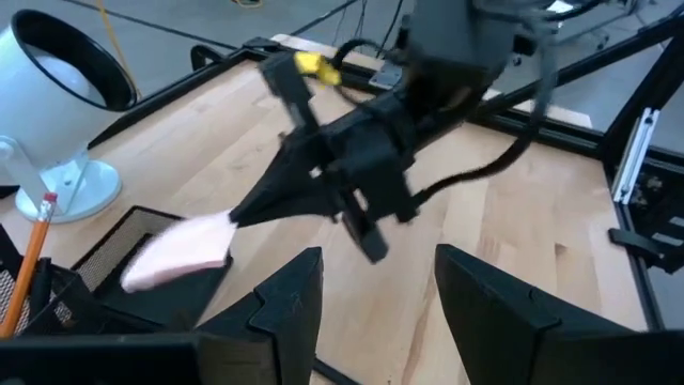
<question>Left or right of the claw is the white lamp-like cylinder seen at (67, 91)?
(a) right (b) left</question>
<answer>b</answer>
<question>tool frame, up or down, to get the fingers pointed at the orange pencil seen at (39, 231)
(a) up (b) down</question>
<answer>b</answer>
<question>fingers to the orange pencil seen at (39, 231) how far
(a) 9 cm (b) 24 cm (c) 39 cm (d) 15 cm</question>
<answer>b</answer>
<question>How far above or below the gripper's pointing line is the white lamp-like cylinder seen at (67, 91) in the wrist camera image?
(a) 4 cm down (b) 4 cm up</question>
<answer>b</answer>
